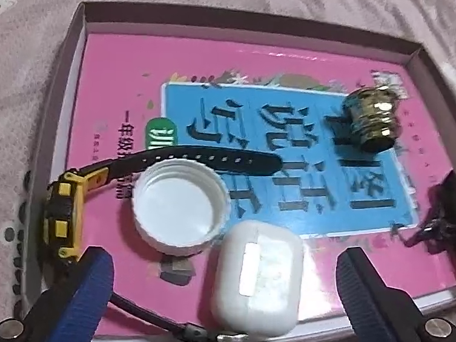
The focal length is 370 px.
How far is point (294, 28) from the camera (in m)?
0.286
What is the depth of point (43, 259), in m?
0.153
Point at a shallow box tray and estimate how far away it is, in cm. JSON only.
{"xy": [65, 78], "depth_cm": 21.3}
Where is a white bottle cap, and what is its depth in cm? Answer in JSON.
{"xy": [180, 207], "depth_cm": 19.0}
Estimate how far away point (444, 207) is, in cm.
23.0
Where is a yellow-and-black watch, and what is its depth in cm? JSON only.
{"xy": [65, 215], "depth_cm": 14.4}
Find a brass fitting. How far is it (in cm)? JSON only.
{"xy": [374, 119], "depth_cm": 23.3}
